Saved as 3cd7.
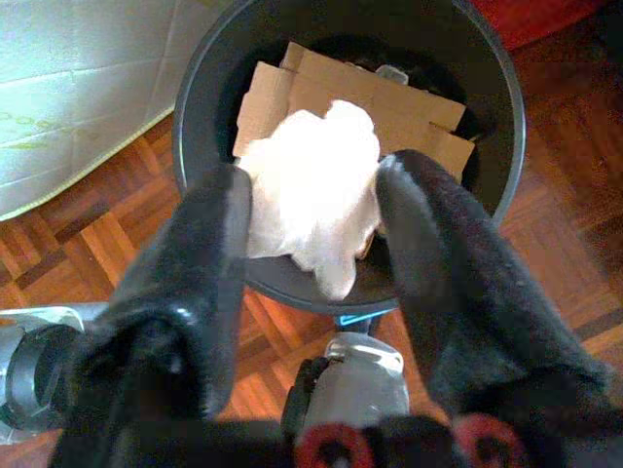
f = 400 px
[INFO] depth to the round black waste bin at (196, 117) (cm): 36.9
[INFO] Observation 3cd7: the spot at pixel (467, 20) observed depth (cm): 29.5
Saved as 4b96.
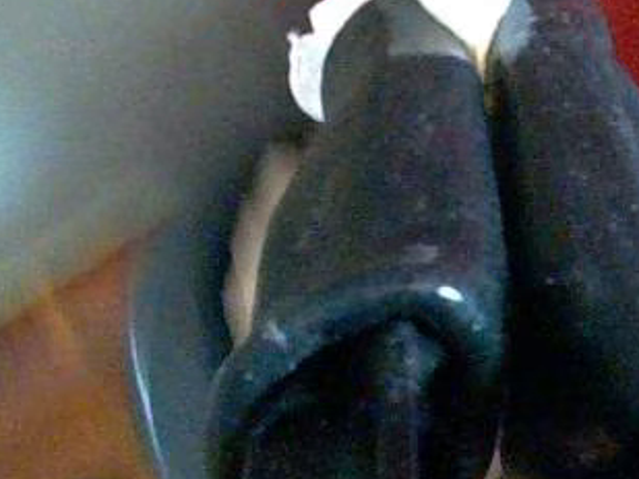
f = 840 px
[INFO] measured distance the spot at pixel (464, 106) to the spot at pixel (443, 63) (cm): 0.6
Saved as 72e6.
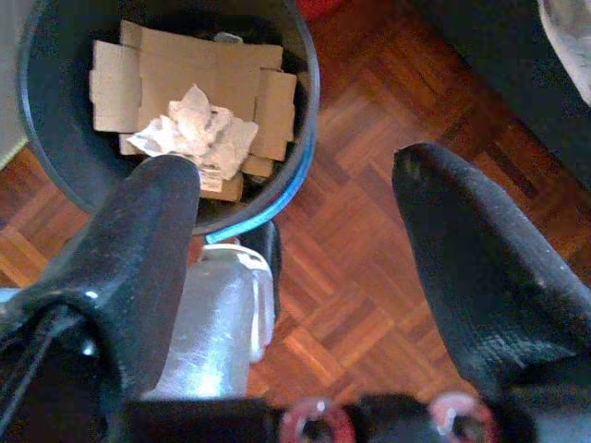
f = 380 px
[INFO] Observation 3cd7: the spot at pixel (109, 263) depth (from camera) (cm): 73.7
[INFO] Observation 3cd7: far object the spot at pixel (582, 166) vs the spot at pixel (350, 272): spot at pixel (582, 166)
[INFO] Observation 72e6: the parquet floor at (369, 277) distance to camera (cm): 62.6
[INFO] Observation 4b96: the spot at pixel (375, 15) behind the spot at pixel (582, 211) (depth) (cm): 2.1
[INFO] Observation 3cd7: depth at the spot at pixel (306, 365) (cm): 29.9
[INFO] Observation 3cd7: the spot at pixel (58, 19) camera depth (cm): 34.1
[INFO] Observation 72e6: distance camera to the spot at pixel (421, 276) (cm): 8.3
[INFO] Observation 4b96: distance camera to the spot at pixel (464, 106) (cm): 6.1
